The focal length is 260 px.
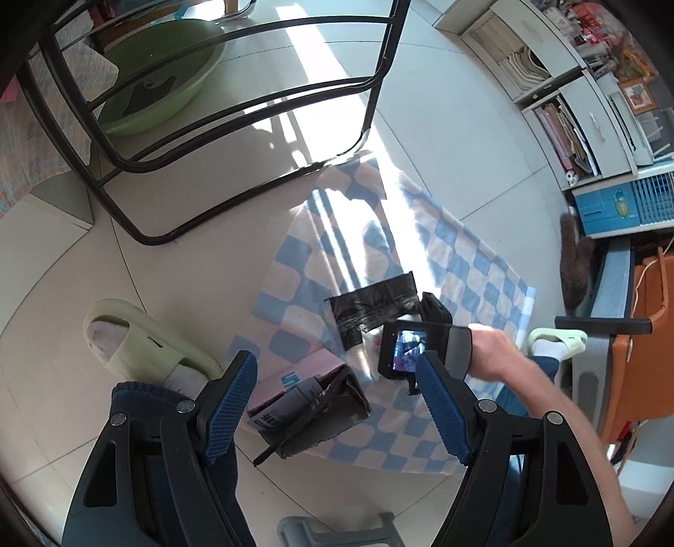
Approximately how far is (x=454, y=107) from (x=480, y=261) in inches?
18.28

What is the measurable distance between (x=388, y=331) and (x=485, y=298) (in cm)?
33.4

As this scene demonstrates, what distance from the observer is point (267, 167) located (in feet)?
1.304

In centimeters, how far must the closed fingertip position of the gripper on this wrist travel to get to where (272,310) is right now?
27.4

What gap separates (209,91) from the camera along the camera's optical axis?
1.236 ft

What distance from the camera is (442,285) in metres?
0.494

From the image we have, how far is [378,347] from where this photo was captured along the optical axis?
1.398 ft

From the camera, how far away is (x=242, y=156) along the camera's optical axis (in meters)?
0.385

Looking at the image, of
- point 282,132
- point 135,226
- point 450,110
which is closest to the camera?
point 135,226

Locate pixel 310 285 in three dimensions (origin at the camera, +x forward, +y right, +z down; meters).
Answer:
(0.408, -0.039, 0.000)

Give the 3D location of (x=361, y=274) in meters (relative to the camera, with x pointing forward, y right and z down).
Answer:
(0.434, 0.043, -0.018)

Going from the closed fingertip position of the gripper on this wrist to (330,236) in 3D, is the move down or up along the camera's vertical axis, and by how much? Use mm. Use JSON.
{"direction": "up", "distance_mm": 115}

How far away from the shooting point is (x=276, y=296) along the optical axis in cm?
39.0

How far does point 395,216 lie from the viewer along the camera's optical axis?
1.530 feet

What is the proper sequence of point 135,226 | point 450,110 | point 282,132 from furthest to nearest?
point 450,110 → point 282,132 → point 135,226

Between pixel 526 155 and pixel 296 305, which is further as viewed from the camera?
pixel 526 155

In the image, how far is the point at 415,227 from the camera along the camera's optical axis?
1.574 ft

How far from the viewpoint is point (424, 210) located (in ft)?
1.611

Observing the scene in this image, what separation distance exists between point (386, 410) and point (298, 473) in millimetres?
205

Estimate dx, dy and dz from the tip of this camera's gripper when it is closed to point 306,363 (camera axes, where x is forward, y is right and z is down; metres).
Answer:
(0.238, -0.043, 0.080)

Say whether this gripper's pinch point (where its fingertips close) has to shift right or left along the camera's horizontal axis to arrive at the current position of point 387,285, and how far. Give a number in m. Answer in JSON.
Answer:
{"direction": "right", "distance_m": 0.089}

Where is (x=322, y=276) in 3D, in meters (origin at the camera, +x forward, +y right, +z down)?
(0.415, -0.020, -0.013)

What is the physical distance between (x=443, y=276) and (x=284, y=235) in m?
0.319

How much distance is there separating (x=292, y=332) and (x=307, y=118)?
39.5cm

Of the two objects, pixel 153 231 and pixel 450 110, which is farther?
pixel 450 110

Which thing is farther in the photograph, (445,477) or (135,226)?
(445,477)

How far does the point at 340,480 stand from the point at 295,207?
0.514m
